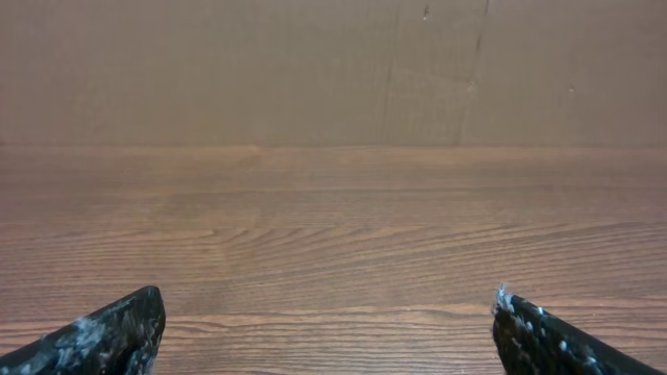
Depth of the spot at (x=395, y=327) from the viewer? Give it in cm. 28.9 cm
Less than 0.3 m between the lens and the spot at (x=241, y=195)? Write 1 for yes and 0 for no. 0
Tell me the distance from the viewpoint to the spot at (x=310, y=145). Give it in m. 0.620 m
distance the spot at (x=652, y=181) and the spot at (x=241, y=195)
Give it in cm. 64.6 cm
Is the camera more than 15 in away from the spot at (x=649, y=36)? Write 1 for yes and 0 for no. 1
